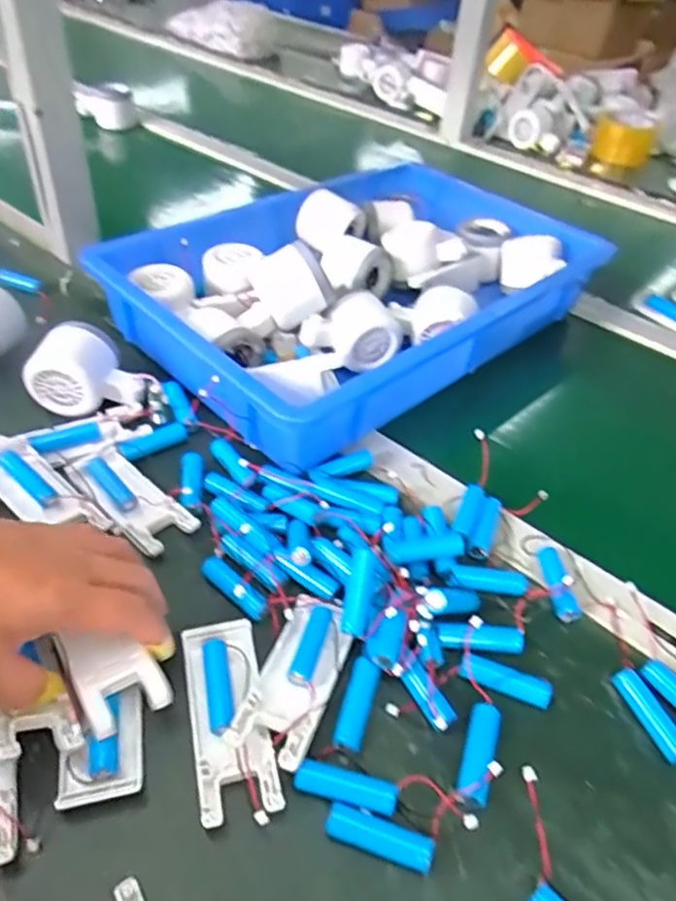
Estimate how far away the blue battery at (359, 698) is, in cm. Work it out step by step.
Edges: (369, 660), (343, 750)
Physical span ~ 5.2 cm
Span in the image = sqrt((369 - 343)**2 + (750 - 660)**2) = 94 px
Focal length ~ 640 px
Distance from the camera = focal length * physical span / span in the image = 640 * 5.2 / 94 = 35.4 cm
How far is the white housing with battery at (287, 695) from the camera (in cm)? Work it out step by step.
Edges: (312, 598), (237, 747)
Physical span ~ 9.2 cm
Span in the image = sqrt((312 - 237)**2 + (747 - 598)**2) = 167 px
Distance from the camera = focal length * physical span / span in the image = 640 * 9.2 / 167 = 35.3 cm
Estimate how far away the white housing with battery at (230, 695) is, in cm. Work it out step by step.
Edges: (232, 620), (257, 822)
Physical span ~ 10.7 cm
Span in the image = sqrt((257 - 232)**2 + (822 - 620)**2) = 204 px
Distance from the camera = focal length * physical span / span in the image = 640 * 10.7 / 204 = 33.6 cm
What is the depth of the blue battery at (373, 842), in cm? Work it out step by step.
Edges: (327, 816), (432, 859)
Physical span ~ 5.5 cm
Span in the image = sqrt((432 - 327)**2 + (859 - 816)**2) = 113 px
Distance from the camera = focal length * physical span / span in the image = 640 * 5.5 / 113 = 31.2 cm
